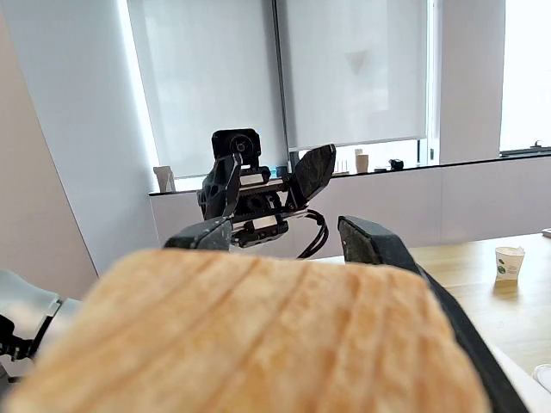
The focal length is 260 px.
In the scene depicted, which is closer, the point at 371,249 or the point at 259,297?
the point at 259,297

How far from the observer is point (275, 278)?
0.214 ft

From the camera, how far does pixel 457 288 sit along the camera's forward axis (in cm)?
76.7

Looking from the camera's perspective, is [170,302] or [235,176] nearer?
[170,302]

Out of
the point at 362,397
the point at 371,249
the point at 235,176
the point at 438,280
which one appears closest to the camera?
the point at 362,397

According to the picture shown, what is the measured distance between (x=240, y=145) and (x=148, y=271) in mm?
188

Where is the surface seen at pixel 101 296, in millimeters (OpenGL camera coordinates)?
(-43, -20, -62)

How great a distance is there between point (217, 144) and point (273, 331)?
0.701 ft

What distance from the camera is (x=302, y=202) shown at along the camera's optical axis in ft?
0.734

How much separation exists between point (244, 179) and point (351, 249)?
13.3cm

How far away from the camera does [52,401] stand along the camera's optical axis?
4.3cm

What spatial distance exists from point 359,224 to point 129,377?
0.084m

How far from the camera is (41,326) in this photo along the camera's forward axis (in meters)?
0.256

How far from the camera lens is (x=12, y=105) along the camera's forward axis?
0.918m

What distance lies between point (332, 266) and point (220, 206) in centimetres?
14.1

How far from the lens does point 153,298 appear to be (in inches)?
2.45

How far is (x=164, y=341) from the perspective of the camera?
0.170ft

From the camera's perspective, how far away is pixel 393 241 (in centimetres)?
8.4

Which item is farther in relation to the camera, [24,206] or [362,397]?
[24,206]

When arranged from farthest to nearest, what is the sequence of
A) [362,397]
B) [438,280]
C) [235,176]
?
[438,280] > [235,176] > [362,397]

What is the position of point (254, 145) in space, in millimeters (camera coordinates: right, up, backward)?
(-27, 64, -246)

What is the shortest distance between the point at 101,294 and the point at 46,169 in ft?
4.478

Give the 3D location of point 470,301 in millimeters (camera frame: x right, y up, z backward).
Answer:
(503, -237, -702)
